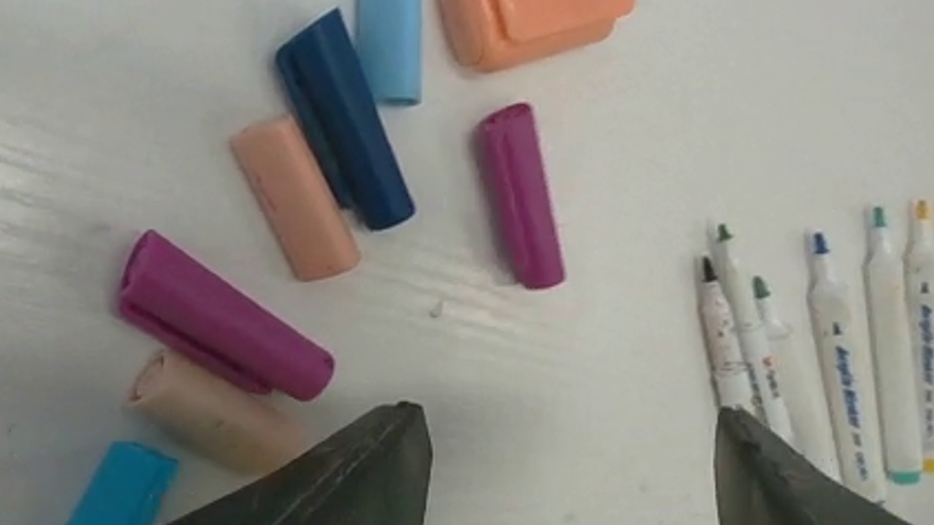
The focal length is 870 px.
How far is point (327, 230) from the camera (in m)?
0.163
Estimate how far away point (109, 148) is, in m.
0.145
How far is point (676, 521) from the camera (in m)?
0.256
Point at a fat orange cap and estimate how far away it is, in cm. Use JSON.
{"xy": [535, 3], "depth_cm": 18.3}
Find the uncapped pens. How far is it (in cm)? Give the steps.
Position in the image: (919, 340)
Edges: (918, 199), (932, 470)
Size in the image = √((932 − 918)² + (470 − 199)²) = 271 px
Actual size ≈ 11.2 cm
Depth = focal length × actual size / size in the image = 870 × 11.2 / 271 = 36.0 cm
